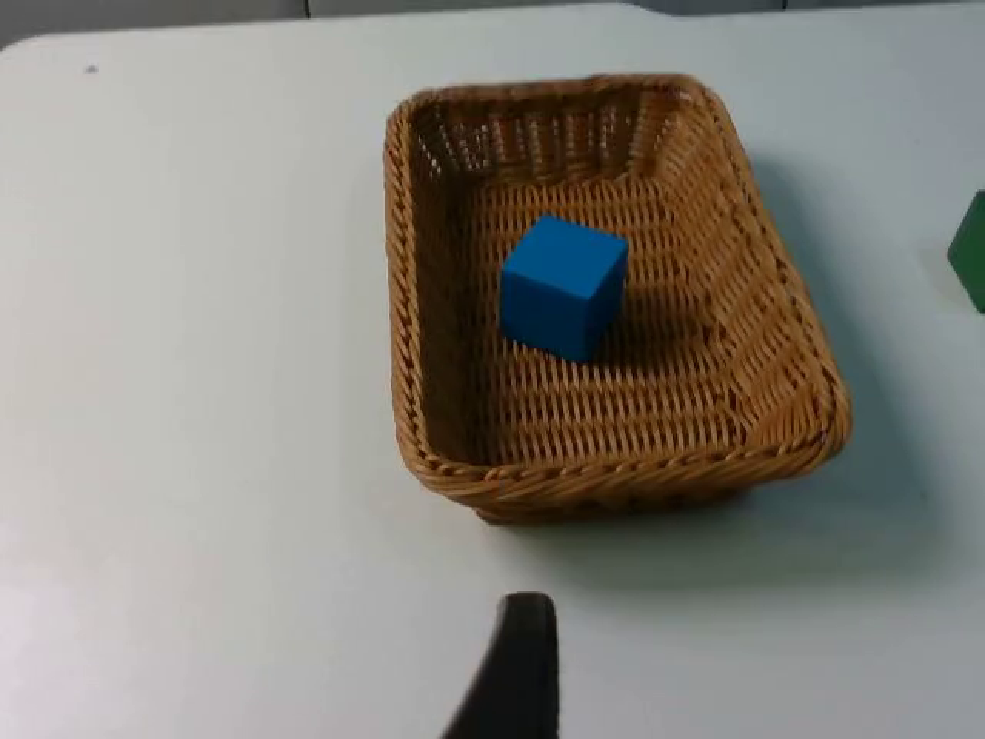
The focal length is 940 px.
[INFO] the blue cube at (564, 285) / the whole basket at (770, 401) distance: 11.6 cm
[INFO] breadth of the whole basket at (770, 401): 20.1 cm
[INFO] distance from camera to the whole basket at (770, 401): 46.1 cm
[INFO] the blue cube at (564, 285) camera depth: 47.2 cm
